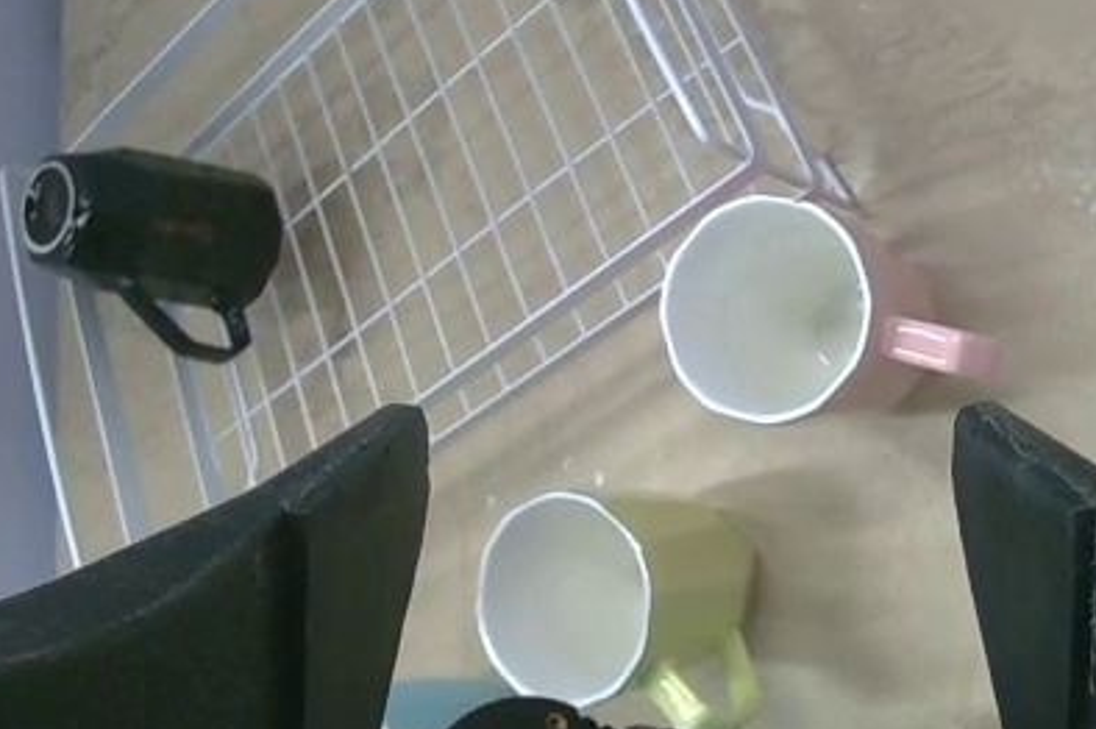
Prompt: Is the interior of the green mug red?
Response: No, its interior is white.

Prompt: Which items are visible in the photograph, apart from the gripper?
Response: Three mugs and a wire rack

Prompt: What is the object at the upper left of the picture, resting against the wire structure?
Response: A black mug

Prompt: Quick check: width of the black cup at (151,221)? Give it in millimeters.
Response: 83 mm

